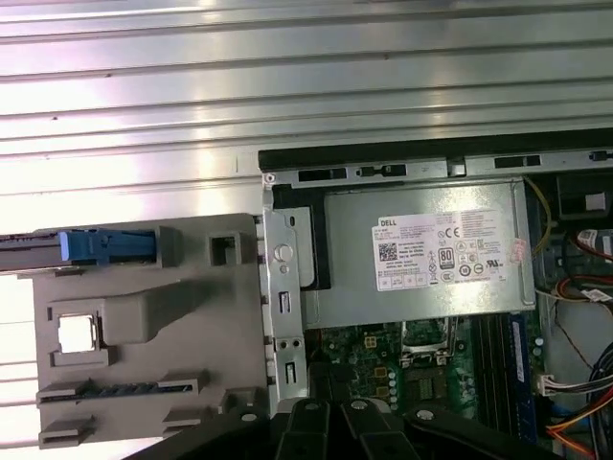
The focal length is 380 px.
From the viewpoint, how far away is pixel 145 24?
387 millimetres

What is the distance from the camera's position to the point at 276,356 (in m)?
0.202

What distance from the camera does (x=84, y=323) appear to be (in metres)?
0.351

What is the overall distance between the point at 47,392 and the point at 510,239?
397mm

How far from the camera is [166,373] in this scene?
0.364 meters

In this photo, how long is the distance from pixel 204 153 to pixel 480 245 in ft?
0.896

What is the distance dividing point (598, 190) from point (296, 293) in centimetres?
19.3

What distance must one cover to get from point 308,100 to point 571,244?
10.88 inches

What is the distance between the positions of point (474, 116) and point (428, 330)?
22.3 cm

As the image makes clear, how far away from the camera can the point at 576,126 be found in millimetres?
391

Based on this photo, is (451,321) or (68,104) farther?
(68,104)

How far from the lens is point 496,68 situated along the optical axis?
1.290 ft

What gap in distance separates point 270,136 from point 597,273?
323mm

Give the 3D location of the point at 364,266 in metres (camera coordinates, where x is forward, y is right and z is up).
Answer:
(0.220, 0.035, -0.019)

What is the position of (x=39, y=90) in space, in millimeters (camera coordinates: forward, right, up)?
(382, -269, 146)

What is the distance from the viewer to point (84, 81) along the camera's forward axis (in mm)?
383

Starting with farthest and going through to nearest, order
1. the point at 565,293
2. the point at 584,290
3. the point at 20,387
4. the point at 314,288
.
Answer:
the point at 20,387 → the point at 565,293 → the point at 584,290 → the point at 314,288

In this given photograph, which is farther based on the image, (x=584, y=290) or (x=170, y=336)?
(x=170, y=336)

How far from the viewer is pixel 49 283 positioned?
36.3 centimetres

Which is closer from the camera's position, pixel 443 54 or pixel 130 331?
pixel 130 331

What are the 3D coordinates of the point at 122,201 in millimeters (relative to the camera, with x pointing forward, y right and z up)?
(378, -182, 33)

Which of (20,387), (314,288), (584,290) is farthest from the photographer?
(20,387)

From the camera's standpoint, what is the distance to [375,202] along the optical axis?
221 mm
